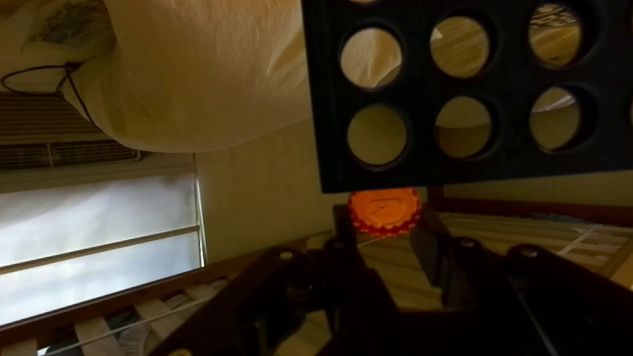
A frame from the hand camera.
Q1. Teleop here, how wide is the orange-red disc so I can set the jaws?
A1. 2.0 centimetres

Q2. The orange-red disc — how long is it?
A2. 3.1 centimetres

Q3. The orange-red disc is how far from the camera?
A3. 15.2 centimetres

Q4. What's the camera depth reading for the dark blue grid rack?
A4. 14.4 centimetres

